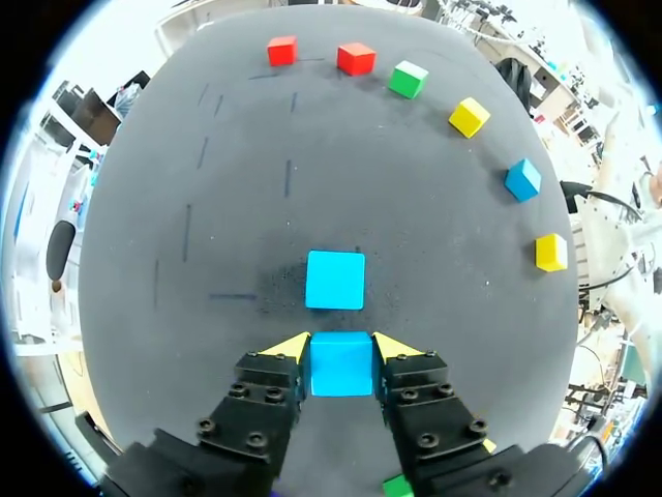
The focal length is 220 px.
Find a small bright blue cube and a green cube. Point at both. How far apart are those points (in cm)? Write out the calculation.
Small bright blue cube: at (336, 273), depth ≈ 11.5 cm
Green cube: at (408, 80), depth ≈ 16.1 cm
Gap in the image plane ≈ 19.8 cm
Depth gap = 16.1 − 11.5 = 4.6 cm
Total distance = √(gap in the image plane² + depth gap²) = √(19.8² + 4.6²) = 20.3 cm
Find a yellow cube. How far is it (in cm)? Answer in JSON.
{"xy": [470, 116], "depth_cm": 15.6}
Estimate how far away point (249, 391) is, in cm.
6.2
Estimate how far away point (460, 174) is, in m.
0.169
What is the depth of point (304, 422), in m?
0.123
